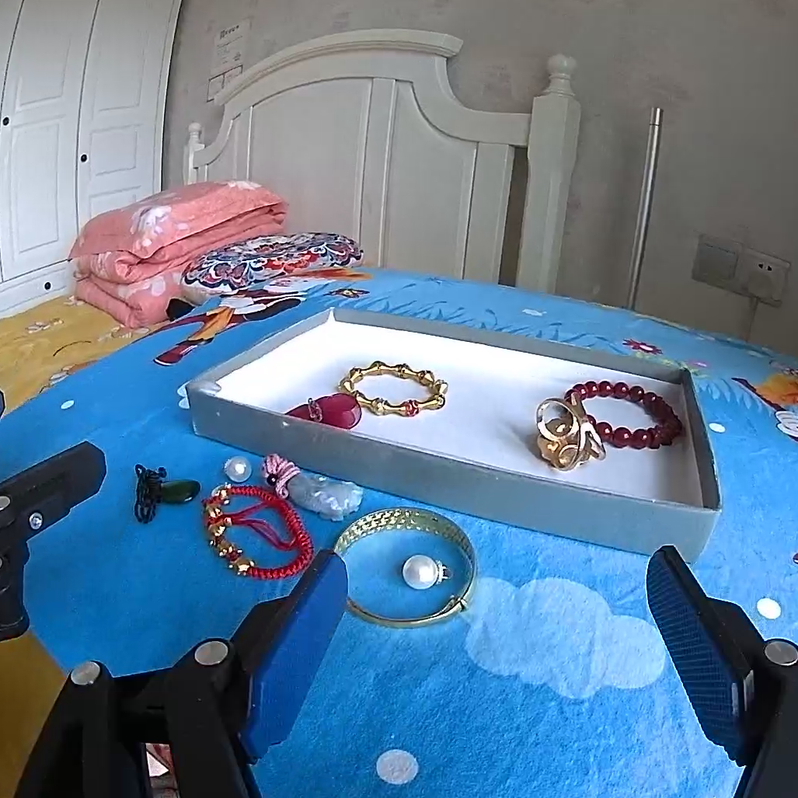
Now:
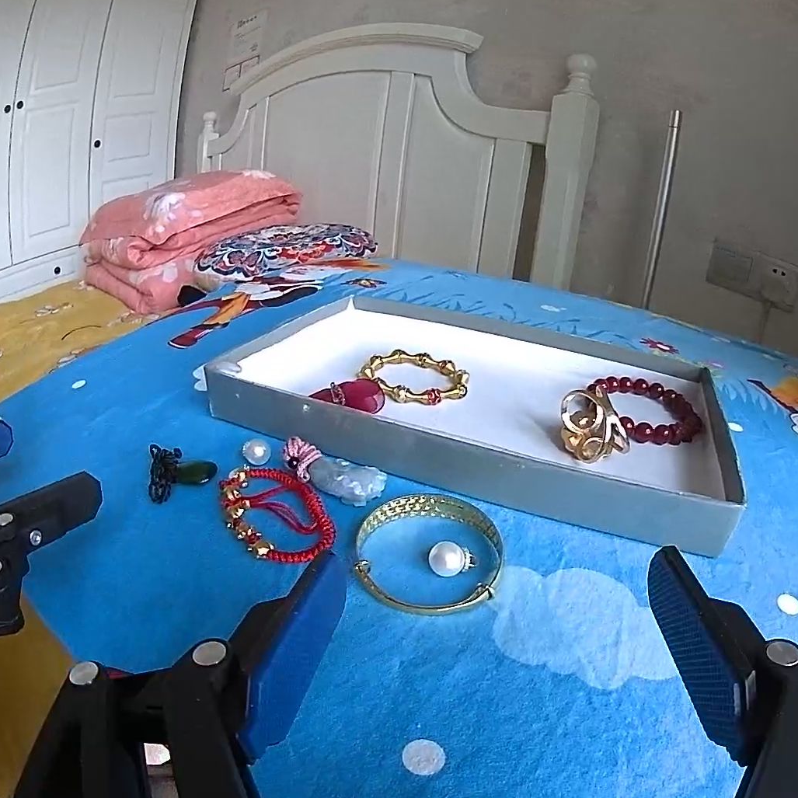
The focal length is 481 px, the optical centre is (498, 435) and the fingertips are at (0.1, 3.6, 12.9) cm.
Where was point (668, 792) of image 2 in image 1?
out of view
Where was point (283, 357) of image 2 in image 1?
[264, 373]
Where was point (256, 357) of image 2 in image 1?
[237, 374]
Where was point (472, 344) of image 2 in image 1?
[452, 353]
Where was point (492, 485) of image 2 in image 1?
[468, 496]
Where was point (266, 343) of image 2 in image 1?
[247, 359]
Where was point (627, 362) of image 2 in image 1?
[607, 366]
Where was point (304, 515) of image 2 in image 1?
[283, 531]
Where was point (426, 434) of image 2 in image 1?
[400, 449]
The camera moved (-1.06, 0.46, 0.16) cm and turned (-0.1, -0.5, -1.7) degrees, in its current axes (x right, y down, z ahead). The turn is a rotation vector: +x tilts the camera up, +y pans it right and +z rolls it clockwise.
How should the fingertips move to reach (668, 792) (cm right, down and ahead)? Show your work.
Same point in image 1: out of view, so can't triangulate
Depth by eye ≈ 10.9 cm
Right of the camera ≈ 5.2 cm
Down from the camera ≈ 10.8 cm
From the fingertips = (right, down, depth) - fingertips = (5.2, 10.8, 10.9) - (0.1, 3.6, 12.9) = (5.1, 7.2, -2.0) cm
Would the fingertips close on that exact spot? no
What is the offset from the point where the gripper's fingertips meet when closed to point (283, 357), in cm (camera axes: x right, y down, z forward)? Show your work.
Same point in image 1: (264, 373)
Lens distortion: too large to triangulate
Depth by eye ≈ 30.3 cm
Right of the camera ≈ -14.8 cm
Down from the camera ≈ -5.3 cm
From the fingertips = (right, down, depth) - fingertips = (-14.8, -5.3, 30.3) - (0.1, 3.6, 12.9) = (-14.9, -8.9, 17.4) cm
Would the fingertips close on that exact spot? no
